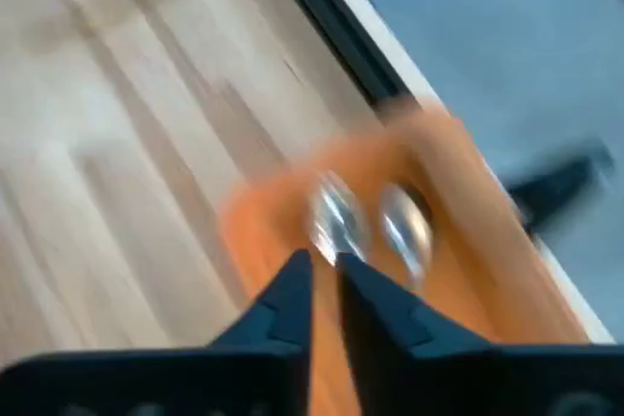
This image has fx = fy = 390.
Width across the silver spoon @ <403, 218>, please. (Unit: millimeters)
From the image, the width of the silver spoon @ <403, 218> is estimated at 25 millimeters.
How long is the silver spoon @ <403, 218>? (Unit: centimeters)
The real-world length of the silver spoon @ <403, 218> comes to approximately 5.2 centimeters.
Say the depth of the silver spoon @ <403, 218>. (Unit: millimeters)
Relative to the camera, the silver spoon @ <403, 218> sits at a depth of 229 millimeters.
